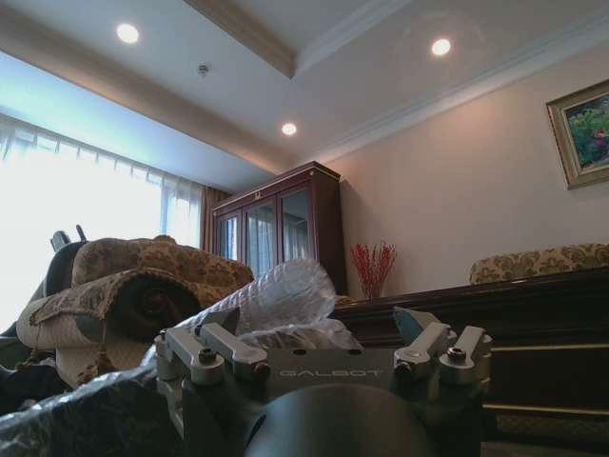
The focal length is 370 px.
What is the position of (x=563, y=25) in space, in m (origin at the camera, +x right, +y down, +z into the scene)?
(1.868, -1.461, 2.605)

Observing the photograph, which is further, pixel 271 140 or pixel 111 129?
pixel 271 140

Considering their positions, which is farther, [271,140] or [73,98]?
[271,140]

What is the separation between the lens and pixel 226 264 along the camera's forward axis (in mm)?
2129

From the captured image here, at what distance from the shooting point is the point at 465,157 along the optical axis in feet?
9.676

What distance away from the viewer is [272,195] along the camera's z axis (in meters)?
3.764

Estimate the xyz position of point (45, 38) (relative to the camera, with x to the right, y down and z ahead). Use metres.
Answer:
(-1.766, -1.343, 2.561)

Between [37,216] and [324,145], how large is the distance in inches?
109.28

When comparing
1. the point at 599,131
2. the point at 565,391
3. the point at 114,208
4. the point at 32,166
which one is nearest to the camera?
the point at 565,391

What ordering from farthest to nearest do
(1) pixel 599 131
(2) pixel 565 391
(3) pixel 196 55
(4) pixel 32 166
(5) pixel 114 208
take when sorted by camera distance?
(5) pixel 114 208 > (4) pixel 32 166 > (3) pixel 196 55 > (1) pixel 599 131 > (2) pixel 565 391

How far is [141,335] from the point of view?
42.04 inches

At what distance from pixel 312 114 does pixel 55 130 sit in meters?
2.325

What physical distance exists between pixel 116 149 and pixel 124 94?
0.878m

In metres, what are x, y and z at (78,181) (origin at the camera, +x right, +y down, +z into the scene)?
(-2.093, -0.477, 3.501)

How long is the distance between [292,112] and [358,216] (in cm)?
115.2

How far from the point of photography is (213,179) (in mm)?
4351

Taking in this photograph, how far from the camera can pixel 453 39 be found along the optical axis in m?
2.696

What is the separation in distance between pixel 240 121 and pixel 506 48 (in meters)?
2.300

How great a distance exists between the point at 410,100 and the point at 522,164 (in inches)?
45.33

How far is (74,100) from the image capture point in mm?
2877

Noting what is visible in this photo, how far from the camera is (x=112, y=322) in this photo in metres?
1.011

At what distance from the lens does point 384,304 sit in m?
0.746

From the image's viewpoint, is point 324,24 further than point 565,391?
Yes
